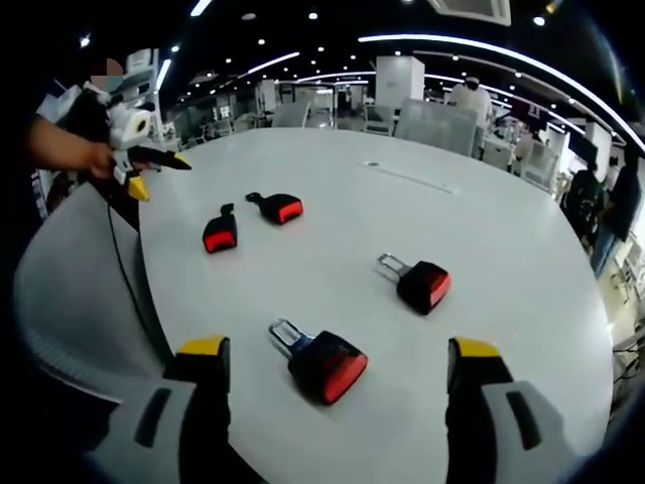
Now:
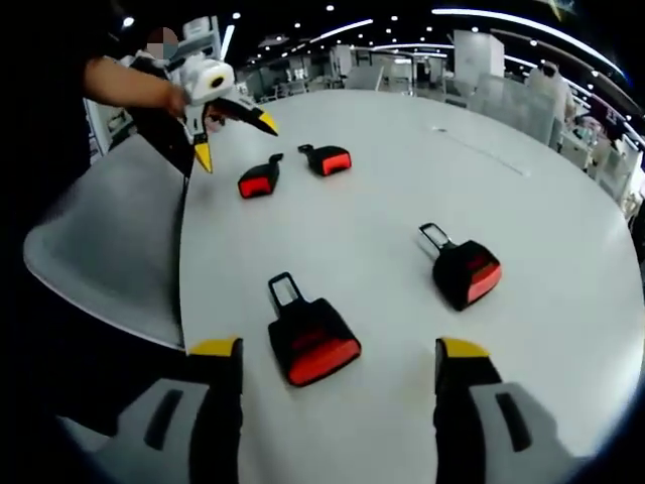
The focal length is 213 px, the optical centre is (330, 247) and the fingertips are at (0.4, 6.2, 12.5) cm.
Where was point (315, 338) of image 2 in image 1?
[335, 359]
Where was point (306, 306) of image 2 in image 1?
[312, 340]
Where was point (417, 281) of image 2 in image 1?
[386, 301]
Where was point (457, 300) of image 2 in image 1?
[422, 308]
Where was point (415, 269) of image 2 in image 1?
[381, 292]
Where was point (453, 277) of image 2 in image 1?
[414, 292]
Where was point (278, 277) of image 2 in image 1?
[276, 323]
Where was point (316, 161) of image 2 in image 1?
[270, 210]
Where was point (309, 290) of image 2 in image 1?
[304, 328]
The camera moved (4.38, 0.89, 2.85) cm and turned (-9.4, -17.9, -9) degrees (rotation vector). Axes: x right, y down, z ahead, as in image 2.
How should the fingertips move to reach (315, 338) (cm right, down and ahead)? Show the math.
In image 1: (335, 359)
Lens distortion: small
Corrected for the turn = (335, 359) rotated by (9.4, 17.9, 9) degrees = (386, 326)
Parallax in x = 386 − 315 = 71 px
Pixels from centre = 386 − 330 = 56 px
Depth = (focal length × move right − pixels from centre × move ahead) ÷ parallax = (213 × 4.38 − 56 × 2.85) ÷ 71 = (932.94 − 159.6) ÷ 71 = 773.34 ÷ 71 = 10.9 cm
Right of the camera ≈ -0.8 cm
Down from the camera ≈ 5.0 cm
From the fingertips = (right, down, depth) − fingertips = (-0.8, 5.0, 10.9) − (0.4, 6.2, 12.5) = (-1.2, -1.2, -1.6) cm
Would the fingertips close on that exact spot? maybe
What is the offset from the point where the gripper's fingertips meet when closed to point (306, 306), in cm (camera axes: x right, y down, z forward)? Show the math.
In image 1: (312, 340)
Lens distortion: small
Corrected for the turn = (312, 340) rotated by (9.4, 17.9, 9) degrees = (367, 303)
Parallax in x = 367 − 306 = 61 px
Pixels from centre = 367 − 330 = 37 px
Depth = (focal length × move right − pixels from centre × move ahead) ÷ parallax = (213 × 4.38 − 37 × 2.85) ÷ 61 = (932.94 − 105.45) ÷ 61 = 827.49 ÷ 61 = 13.6 cm
Right of the camera = (x − centre x) × depth ÷ focal length = (306 − 330) × 13.6 ÷ 213 = -1.5 cm
Down from the camera = (y − centre y) × depth ÷ focal length = (306 − 247) × 13.6 ÷ 213 = 3.8 cm
From the fingertips = (right, down, depth) − fingertips = (-1.5, 3.8, 13.6) − (0.4, 6.2, 12.5) = (-1.9, -2.4, 1.1) cm
Would the fingertips close on that exact spot? no
